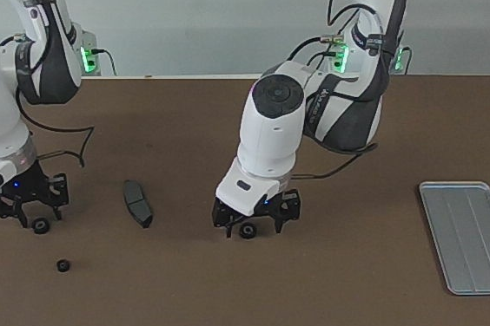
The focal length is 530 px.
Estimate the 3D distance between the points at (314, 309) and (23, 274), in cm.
51.6
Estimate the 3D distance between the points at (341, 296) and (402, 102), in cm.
50.6
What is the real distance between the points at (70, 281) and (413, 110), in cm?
80.7
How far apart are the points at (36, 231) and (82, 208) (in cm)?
9.4
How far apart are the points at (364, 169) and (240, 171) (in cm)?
39.7
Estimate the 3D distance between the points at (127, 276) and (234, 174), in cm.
29.8
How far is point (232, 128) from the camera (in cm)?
115.3
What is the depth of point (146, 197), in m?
1.04
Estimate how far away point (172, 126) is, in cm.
115.9
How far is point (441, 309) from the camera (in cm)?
92.0
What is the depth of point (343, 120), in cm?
74.8
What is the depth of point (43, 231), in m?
1.00
